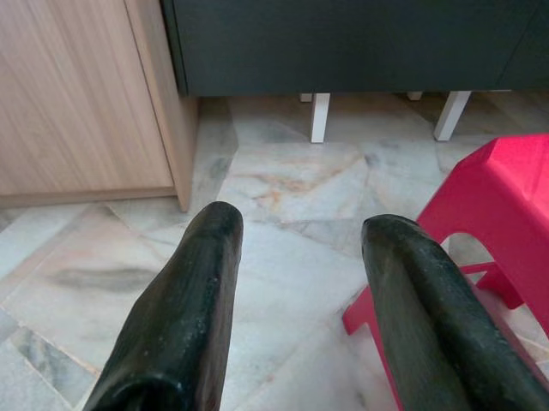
Along the camera's viewing axis, the surface at (236,155) is 1.018m out.
Checking the surface at (459,185) against the surface at (130,244), the farther from the camera turns out to be the surface at (130,244).
Along the optical axis, the surface at (449,121) lies beyond the surface at (339,282) by 0.288m.
The surface at (71,178) appears at a camera distance of 0.747m.
The actual distance between the surface at (339,282) and the surface at (459,185) is close to 0.433m.
Measured from the camera, the surface at (101,101) is 0.619m away.
A string stretched from the surface at (236,155) to the surface at (449,121) would measure 0.639m.
